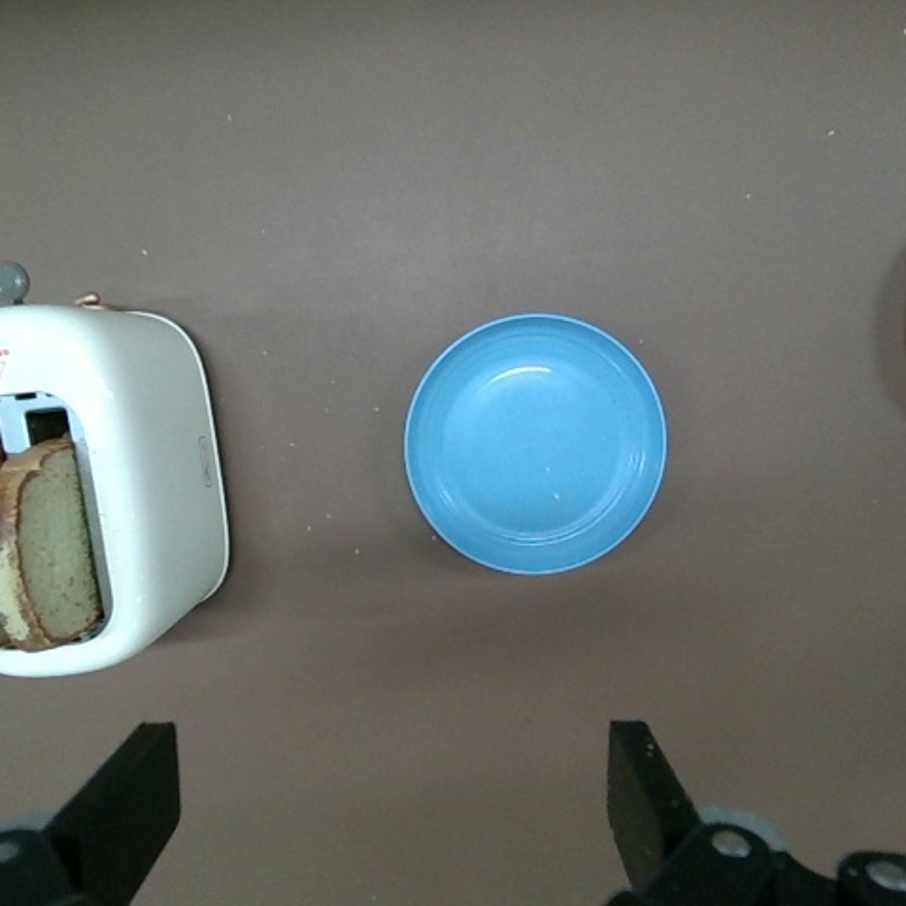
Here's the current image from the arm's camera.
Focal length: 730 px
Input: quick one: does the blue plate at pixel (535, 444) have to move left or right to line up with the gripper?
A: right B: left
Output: B: left
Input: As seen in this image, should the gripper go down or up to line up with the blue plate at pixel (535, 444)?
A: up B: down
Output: A: up
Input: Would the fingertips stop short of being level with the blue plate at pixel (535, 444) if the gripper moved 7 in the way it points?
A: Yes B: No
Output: A: Yes
